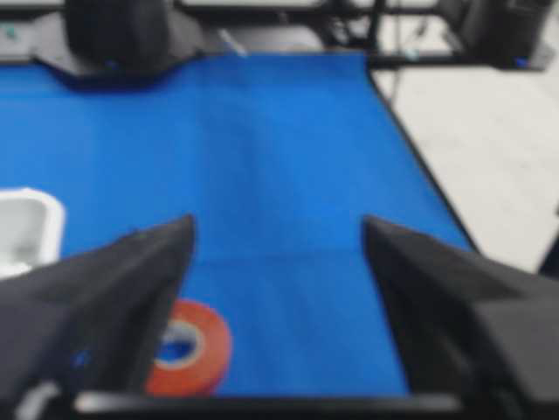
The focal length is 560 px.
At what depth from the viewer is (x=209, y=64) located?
69.6 cm

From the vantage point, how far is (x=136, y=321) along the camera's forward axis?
13.6 cm

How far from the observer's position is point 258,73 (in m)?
0.685

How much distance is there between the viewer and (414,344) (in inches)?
5.14

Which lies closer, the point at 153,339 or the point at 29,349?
the point at 29,349

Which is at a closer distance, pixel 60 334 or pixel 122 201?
pixel 60 334

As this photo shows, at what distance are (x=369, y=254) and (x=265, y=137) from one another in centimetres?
44.4

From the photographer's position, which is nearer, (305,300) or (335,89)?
(305,300)

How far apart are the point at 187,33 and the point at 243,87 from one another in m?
0.095

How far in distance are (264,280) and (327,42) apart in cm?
41.4

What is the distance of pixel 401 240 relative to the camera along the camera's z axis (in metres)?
0.134

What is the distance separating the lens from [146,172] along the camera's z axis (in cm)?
53.8

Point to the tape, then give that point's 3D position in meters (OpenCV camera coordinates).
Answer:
[196, 351], at (-0.049, 0.097, 0.374)

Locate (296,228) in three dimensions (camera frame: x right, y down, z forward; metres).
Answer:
(0.024, 0.020, 0.500)

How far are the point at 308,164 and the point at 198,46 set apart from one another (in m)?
0.228

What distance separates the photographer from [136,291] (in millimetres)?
119

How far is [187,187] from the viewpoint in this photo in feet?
1.732

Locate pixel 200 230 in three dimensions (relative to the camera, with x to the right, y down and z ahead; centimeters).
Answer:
(-6.0, 2.1, 48.7)
